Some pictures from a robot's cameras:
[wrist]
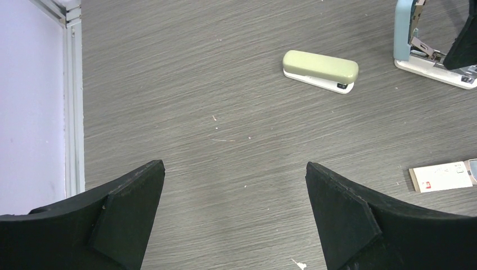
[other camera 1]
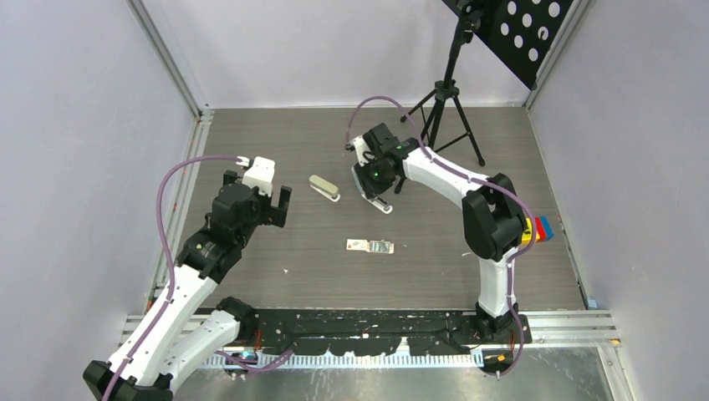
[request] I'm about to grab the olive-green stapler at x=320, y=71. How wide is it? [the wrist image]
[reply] 48 mm
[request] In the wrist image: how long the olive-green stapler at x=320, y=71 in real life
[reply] 102 mm
